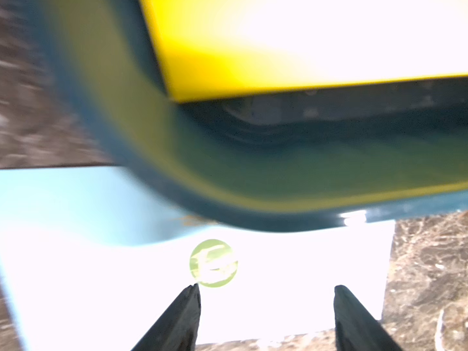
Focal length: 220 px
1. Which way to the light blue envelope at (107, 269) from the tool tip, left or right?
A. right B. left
B
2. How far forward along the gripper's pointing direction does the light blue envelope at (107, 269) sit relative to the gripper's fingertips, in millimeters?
22 millimeters.
